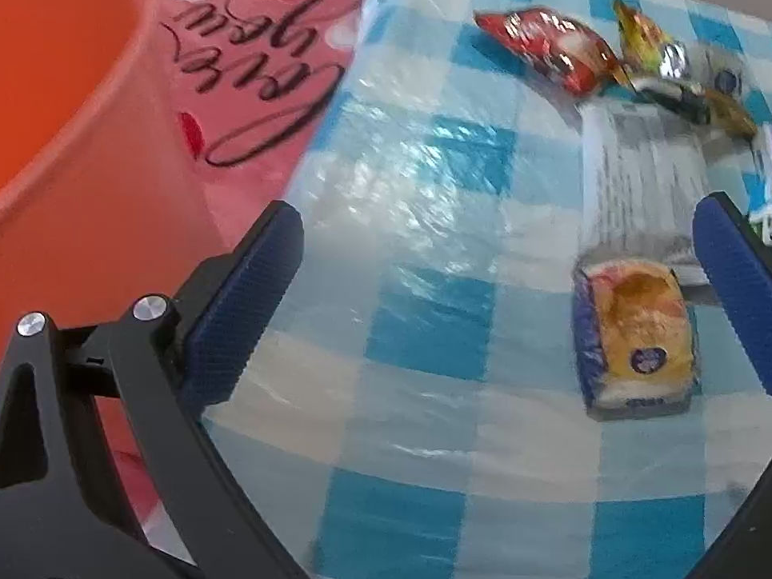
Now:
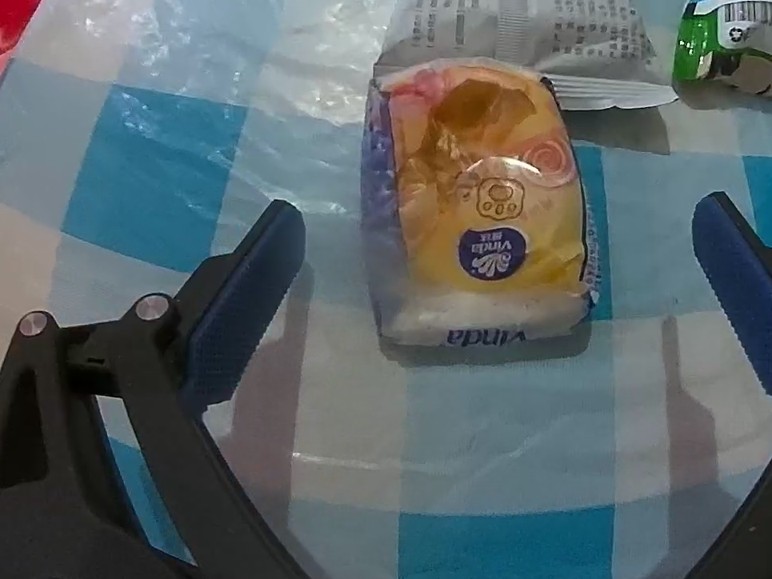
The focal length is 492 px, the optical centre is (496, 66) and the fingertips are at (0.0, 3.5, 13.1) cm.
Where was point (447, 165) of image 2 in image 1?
[623, 316]
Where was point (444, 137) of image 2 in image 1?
[620, 302]
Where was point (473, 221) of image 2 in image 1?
[638, 345]
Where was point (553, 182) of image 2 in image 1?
[678, 324]
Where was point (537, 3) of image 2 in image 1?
[665, 224]
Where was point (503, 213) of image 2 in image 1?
[654, 340]
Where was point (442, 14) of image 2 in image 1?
[614, 232]
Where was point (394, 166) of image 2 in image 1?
[596, 318]
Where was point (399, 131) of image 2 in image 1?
[598, 299]
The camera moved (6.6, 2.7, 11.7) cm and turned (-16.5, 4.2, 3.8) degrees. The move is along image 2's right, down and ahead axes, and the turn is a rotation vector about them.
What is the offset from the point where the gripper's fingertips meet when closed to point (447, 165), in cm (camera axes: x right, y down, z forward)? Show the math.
Same point in image 1: (623, 316)
Lens distortion: too large to triangulate
Depth ≈ 12.9 cm
Right of the camera = (x - centre x) · depth / focal length = (447 - 496) · 12.9 / 492 = -1.3 cm
Down from the camera = (y - centre y) · depth / focal length = (165 - 66) · 12.9 / 492 = 2.6 cm
Offset = (right, down, depth) - fingertips = (-1.3, 2.6, 12.9) - (0.0, 3.5, 13.1) = (-1.3, -0.9, -0.2) cm
Between the fingers? yes
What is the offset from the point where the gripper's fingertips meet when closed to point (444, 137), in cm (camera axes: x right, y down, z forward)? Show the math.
Same point in image 1: (620, 302)
Lens distortion: too large to triangulate
Depth ≈ 13.3 cm
Right of the camera = (x - centre x) · depth / focal length = (444 - 496) · 13.3 / 492 = -1.4 cm
Down from the camera = (y - centre y) · depth / focal length = (137 - 66) · 13.3 / 492 = 1.9 cm
Offset = (right, down, depth) - fingertips = (-1.4, 1.9, 13.3) - (0.0, 3.5, 13.1) = (-1.4, -1.6, 0.2) cm
Between the fingers? maybe
